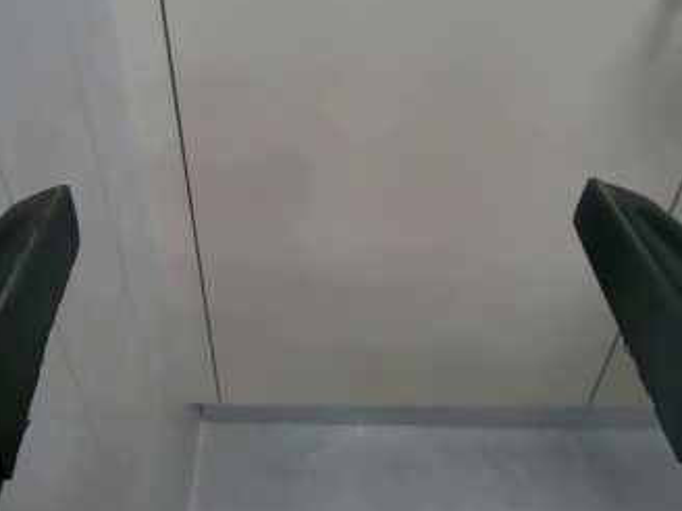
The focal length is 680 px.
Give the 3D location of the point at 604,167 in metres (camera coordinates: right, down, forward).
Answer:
(0.235, -0.080, 0.633)

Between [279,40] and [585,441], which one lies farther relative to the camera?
[585,441]

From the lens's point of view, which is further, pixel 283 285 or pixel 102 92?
pixel 283 285

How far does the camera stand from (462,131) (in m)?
0.601

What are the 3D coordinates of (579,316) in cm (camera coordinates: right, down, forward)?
(25.5, 6.5, 76.1)

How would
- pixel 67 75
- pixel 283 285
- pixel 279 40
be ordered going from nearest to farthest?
pixel 67 75 < pixel 279 40 < pixel 283 285

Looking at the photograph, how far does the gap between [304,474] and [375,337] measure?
0.179 meters

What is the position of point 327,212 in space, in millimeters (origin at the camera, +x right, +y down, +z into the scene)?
(-14, -41, 647)

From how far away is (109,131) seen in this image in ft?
1.597

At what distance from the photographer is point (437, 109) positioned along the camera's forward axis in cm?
58.4

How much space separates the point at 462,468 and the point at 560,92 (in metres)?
0.447

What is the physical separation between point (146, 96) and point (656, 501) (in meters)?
0.705

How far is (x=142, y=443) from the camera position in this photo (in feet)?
1.796

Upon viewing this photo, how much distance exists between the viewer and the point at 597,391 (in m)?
0.820

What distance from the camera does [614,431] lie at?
0.862 metres

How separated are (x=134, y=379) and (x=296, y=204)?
0.219 meters

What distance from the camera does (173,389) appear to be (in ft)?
2.221

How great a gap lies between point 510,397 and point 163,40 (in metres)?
0.585

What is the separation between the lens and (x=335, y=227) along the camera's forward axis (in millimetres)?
659

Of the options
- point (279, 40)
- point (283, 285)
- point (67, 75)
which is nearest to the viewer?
point (67, 75)

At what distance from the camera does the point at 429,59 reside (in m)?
0.556

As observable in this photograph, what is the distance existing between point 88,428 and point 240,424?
1.359 feet
